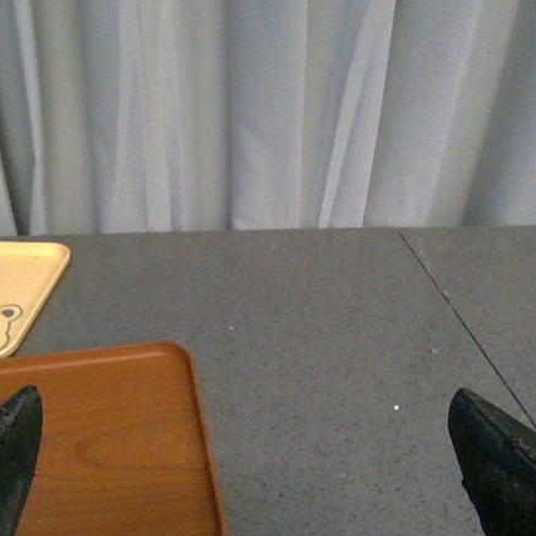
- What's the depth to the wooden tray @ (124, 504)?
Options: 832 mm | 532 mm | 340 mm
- 340 mm
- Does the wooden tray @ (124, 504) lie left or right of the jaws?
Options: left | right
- left
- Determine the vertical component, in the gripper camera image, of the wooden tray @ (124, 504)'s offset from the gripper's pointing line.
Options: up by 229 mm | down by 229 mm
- down by 229 mm
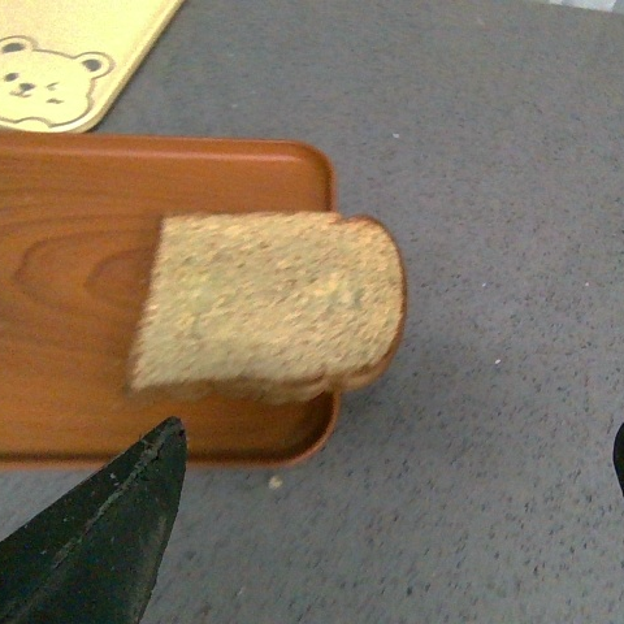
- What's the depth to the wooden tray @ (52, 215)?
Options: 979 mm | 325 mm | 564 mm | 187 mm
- 325 mm
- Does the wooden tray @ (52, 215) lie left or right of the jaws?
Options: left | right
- left
